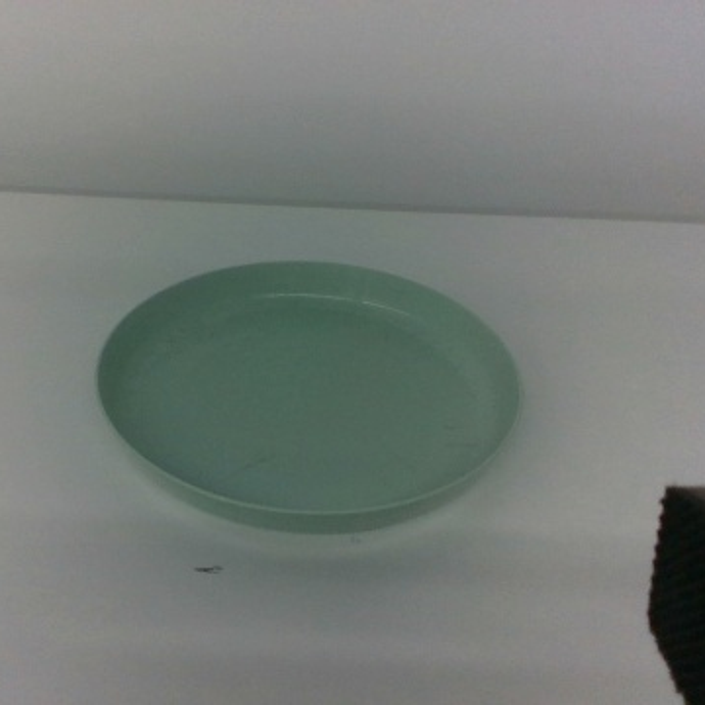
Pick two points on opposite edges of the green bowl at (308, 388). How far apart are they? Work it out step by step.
True span ≈ 18.9 cm
Opposite edges: (100, 397), (519, 397)
Span in the image = 519 - 100 = 419 px
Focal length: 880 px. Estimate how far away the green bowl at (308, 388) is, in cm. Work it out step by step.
Distance from the camera = focal length * true span / span in the image = 880 * 18.9 / 419 = 39.7 cm
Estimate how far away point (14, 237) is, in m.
0.530
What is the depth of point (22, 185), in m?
0.632
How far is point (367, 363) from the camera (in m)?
0.434
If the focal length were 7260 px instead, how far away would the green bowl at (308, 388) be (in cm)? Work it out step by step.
Distance from the camera = focal length * true span / span in the image = 7260 * 18.9 / 419 = 327.5 cm
